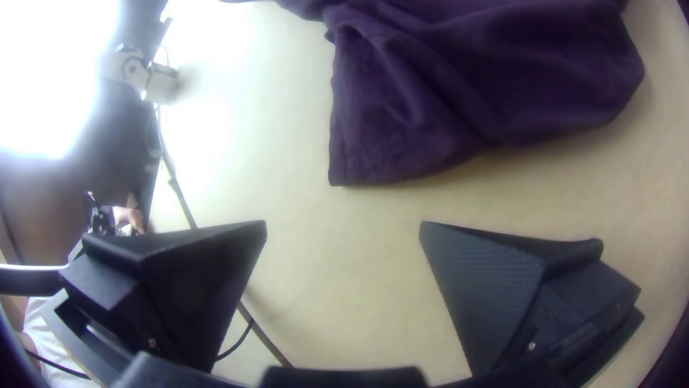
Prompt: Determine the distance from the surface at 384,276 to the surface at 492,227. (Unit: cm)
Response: 8.4 centimeters

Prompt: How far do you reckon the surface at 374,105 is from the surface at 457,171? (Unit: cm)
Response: 6.8 centimeters

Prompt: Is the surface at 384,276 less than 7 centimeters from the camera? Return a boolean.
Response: false

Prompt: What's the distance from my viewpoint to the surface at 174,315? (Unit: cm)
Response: 4.4 centimeters

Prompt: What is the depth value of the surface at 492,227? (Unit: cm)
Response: 13.3 centimeters

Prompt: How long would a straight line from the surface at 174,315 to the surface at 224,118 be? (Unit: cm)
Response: 26.1 centimeters

